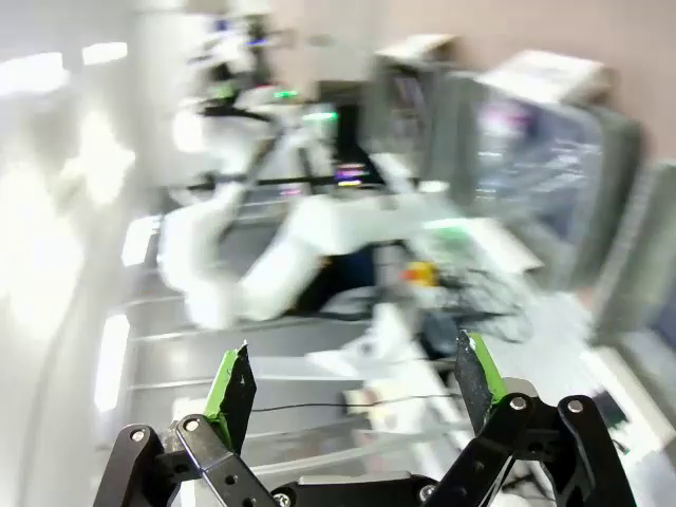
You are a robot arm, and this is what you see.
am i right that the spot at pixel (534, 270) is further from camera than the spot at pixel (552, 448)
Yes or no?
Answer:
yes
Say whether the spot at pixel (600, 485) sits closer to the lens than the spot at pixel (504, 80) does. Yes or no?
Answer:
yes
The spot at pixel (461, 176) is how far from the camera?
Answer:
55.6 cm
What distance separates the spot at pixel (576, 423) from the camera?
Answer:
8.1 cm
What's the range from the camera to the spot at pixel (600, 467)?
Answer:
6.5 cm
